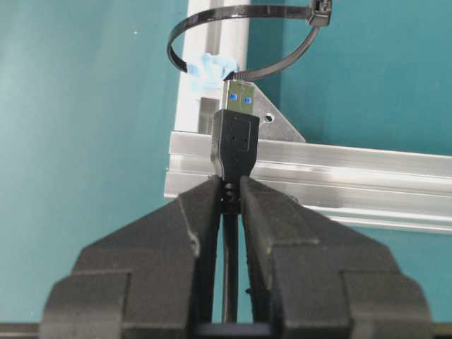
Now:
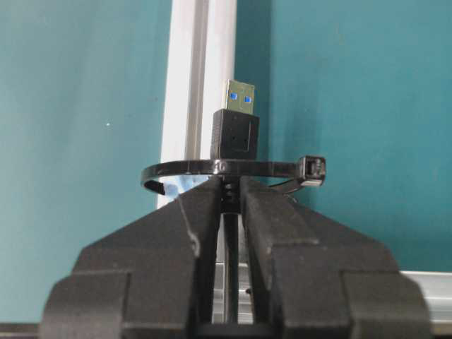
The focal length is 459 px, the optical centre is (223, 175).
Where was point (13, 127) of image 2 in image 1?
[50, 32]
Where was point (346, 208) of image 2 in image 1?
[352, 113]
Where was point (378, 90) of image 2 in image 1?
[384, 13]
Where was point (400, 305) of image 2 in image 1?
on the gripper
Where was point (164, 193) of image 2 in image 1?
[186, 70]
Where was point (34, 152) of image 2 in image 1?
[68, 54]
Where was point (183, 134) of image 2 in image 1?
[204, 30]
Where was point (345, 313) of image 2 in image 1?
on the gripper
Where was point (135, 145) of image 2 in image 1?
[159, 51]
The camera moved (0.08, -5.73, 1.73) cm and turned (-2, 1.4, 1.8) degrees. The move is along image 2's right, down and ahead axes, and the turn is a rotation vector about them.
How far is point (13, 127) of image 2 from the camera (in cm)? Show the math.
Same point in image 1: (50, 32)
Lens distortion: small
With the camera's turn undone = (50, 32) rotated by (2, -1.4, -1.8) degrees = (30, 19)
Parallax in y = 19 - 127 = -108 px
Pixels from centre = 19 - 175 = -156 px
Depth = (focal length * move down - pixels from centre * move ahead) / parallax = (459 * (-5.73) - (-156) * 1.73) / (-108) = (-2630.07 - (-269.88)) / (-108) = -2360.19 / (-108) = 21.9 cm
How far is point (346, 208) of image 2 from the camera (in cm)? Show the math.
Same point in image 1: (352, 113)
Lens distortion: small
With the camera's turn undone = (352, 113) rotated by (2, -1.4, -1.8) degrees = (338, 93)
Parallax in y = 93 - 208 = -115 px
Pixels from centre = 93 - 175 = -82 px
Depth = (focal length * move down - pixels from centre * move ahead) / parallax = (459 * (-5.73) - (-82) * 1.73) / (-115) = (-2630.07 - (-141.86)) / (-115) = -2488.21 / (-115) = 21.6 cm
